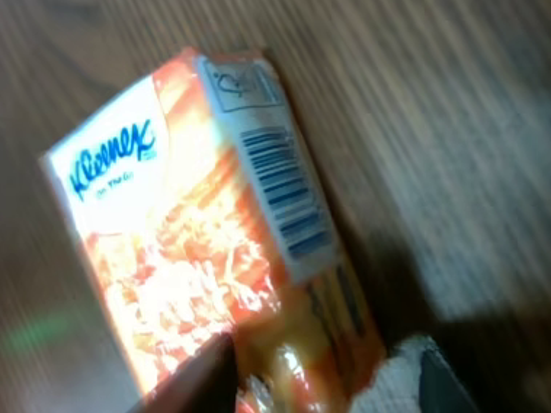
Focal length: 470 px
In a swap of the barcode @ (294,208) and the crinkled packet @ (191,197), is the crinkled packet @ (191,197)'s trip across the image toward the left or right?
A: left
B: right
B
If the gripper is at the image centre, which way, right or left, must it move in the image to get away from the crinkled packet @ (191,197)?
A: left
B: right
B
